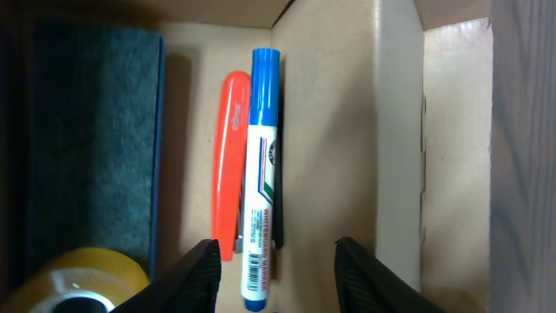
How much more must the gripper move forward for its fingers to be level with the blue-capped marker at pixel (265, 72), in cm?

7.4cm.

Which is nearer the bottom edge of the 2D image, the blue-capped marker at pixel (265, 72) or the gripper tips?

The gripper tips.

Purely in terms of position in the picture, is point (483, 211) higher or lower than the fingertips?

Higher.

